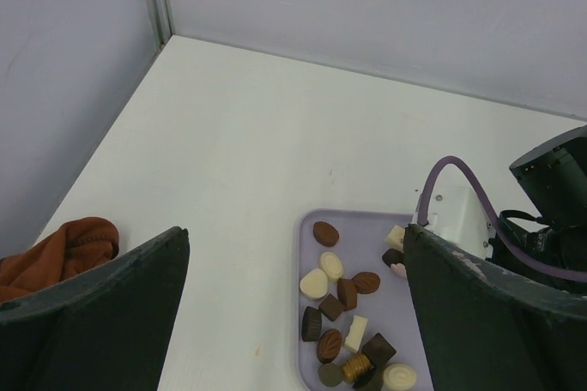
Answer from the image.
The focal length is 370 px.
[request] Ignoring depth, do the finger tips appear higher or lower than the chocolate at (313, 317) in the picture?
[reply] higher
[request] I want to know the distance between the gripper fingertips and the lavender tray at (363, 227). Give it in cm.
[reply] 35.0
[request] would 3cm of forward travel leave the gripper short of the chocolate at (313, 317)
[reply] yep
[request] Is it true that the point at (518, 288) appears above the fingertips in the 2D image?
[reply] nope
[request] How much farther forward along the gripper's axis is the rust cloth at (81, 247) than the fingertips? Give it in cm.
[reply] 11.3
